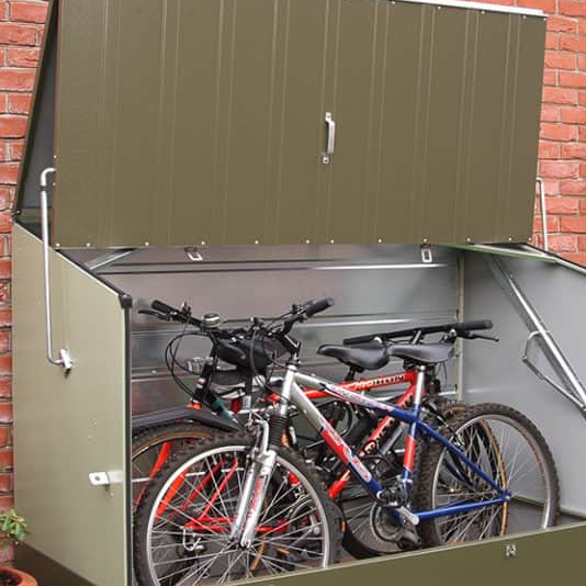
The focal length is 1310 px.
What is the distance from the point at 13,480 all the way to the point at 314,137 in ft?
5.74

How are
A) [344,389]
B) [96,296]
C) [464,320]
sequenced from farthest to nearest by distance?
[464,320] > [344,389] > [96,296]

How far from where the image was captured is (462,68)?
520 centimetres

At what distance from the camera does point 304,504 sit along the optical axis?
4.86m

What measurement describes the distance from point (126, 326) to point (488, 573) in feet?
6.38

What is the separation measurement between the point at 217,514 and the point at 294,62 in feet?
5.48

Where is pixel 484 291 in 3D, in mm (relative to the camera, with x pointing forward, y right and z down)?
(6138, 898, -8)

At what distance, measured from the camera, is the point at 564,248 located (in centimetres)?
652

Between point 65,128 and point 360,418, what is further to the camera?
point 360,418

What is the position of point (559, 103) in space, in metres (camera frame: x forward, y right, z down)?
(6.48, 1.31, -0.93)

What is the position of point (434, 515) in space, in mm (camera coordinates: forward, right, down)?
(5226, 564, 889)

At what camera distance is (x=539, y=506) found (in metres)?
5.83

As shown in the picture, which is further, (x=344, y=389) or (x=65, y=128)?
(x=344, y=389)

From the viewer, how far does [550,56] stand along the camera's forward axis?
644cm

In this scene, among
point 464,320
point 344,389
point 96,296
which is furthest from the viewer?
point 464,320

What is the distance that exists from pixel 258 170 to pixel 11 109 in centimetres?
100

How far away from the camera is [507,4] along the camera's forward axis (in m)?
6.29

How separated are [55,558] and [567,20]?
3655 millimetres

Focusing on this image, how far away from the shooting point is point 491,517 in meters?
5.63

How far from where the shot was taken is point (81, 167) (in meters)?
4.45

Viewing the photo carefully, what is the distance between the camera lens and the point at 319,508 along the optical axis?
482cm

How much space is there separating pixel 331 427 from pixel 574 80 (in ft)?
8.05

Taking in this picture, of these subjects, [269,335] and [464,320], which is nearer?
[269,335]
